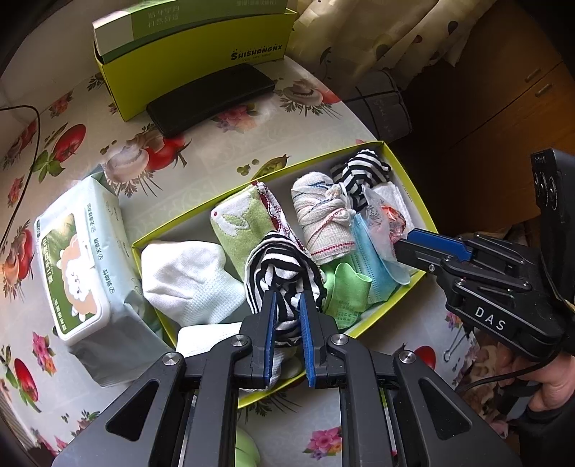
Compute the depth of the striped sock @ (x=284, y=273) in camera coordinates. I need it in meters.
approx. 0.135 m
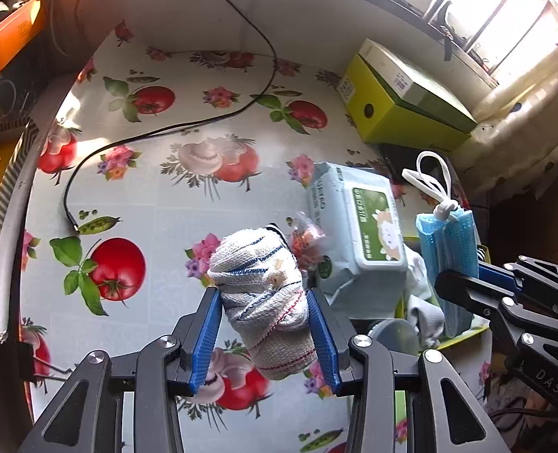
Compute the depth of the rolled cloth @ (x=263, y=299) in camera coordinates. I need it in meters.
approx. 0.110 m
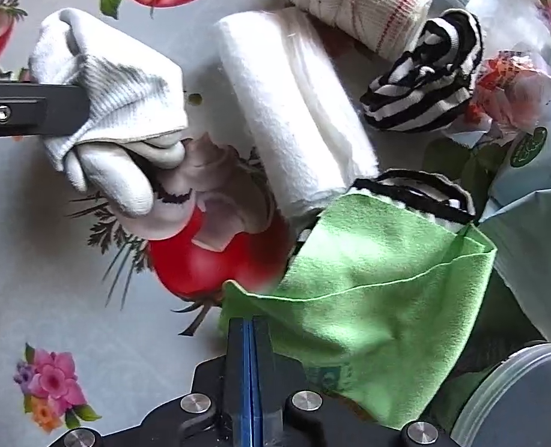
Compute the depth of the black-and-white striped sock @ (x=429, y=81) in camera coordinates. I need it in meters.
approx. 0.129 m
